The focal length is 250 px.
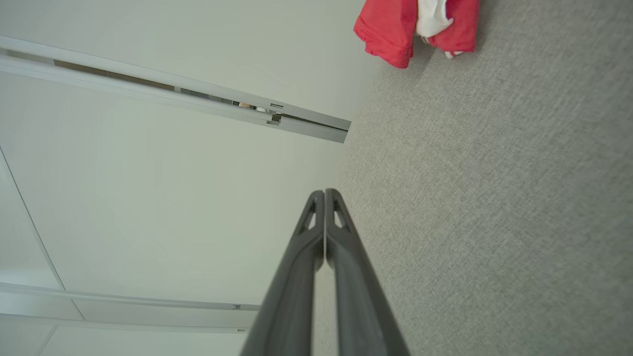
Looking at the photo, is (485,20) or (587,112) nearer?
(587,112)

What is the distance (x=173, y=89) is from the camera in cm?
66.2

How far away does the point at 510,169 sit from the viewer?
0.14 metres

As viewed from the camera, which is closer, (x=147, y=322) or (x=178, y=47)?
(x=178, y=47)

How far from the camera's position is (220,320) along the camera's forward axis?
3.672ft

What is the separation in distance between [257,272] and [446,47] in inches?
44.10

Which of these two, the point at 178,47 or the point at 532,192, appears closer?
the point at 532,192

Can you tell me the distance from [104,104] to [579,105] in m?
0.91

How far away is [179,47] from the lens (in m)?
0.59

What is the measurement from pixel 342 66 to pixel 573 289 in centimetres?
64.9

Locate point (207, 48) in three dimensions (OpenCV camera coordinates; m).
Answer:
(-0.270, -0.322, 0.600)

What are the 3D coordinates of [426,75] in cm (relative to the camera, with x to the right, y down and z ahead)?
(10.2, -9.5, 22.8)

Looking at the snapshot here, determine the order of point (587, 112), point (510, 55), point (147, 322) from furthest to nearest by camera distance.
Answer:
point (147, 322) > point (510, 55) > point (587, 112)

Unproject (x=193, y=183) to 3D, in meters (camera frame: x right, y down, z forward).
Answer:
(-0.414, 0.020, 0.823)

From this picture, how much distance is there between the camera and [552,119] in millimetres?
124

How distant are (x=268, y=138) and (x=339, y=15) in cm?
37.8

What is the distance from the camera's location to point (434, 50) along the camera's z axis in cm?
22.3

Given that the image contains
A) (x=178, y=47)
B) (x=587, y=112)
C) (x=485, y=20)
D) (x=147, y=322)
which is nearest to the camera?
(x=587, y=112)

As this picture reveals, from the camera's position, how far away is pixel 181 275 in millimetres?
1048

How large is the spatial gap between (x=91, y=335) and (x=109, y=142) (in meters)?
0.93

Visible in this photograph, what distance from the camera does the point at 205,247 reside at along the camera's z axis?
39.20 inches

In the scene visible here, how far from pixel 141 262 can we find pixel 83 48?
29.26 inches

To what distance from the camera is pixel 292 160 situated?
2.625ft
